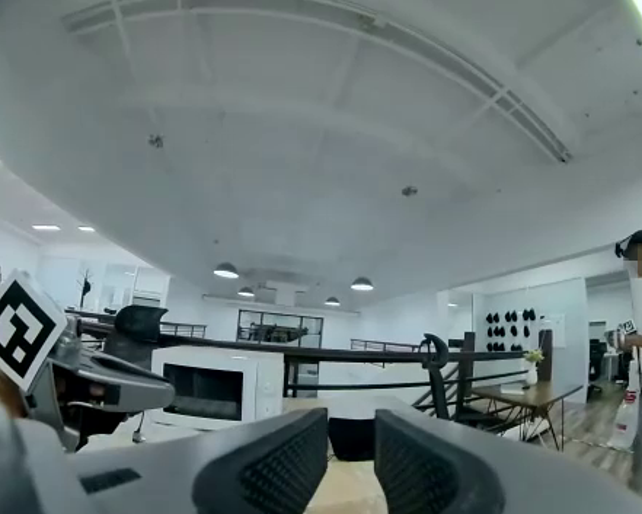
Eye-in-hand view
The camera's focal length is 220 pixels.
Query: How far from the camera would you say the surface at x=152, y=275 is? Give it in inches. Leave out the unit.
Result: 205.9
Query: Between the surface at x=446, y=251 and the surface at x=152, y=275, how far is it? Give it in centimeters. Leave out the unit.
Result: 692.2
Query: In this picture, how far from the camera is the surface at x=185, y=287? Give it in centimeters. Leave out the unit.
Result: 607.1
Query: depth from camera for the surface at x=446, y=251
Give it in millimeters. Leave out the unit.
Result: 3686
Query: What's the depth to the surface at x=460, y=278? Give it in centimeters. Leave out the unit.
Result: 324.7
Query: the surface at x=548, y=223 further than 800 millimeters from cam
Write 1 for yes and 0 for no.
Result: 1
